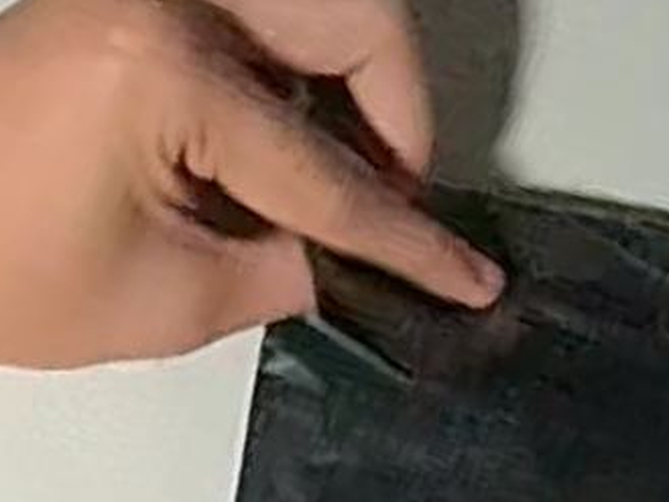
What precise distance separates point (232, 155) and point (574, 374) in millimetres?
89

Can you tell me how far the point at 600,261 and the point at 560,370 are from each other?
0.026 m

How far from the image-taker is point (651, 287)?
0.316 m

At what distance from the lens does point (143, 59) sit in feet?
0.858

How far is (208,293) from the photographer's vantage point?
11.72 inches

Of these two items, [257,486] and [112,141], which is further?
[257,486]

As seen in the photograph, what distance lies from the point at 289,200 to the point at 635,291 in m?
0.082

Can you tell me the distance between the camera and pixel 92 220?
27.4 cm

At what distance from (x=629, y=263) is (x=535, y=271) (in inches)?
0.83

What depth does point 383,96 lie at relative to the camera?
29.9 cm

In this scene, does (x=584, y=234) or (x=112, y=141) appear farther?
(x=584, y=234)

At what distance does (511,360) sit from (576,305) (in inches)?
0.73

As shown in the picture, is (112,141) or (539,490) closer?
(112,141)

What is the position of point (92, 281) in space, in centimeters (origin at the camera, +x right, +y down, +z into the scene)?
(-4.6, 0.6, 28.2)

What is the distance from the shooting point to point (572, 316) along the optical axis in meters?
0.312

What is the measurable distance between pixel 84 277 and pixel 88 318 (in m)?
0.010

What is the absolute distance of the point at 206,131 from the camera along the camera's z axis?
270 mm

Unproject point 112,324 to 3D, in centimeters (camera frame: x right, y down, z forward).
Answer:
(-4.4, 1.4, 29.0)

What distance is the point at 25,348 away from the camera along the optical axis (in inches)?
11.43

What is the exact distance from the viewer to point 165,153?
0.884 ft

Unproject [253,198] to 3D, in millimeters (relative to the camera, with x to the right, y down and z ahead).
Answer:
(-15, -10, 280)
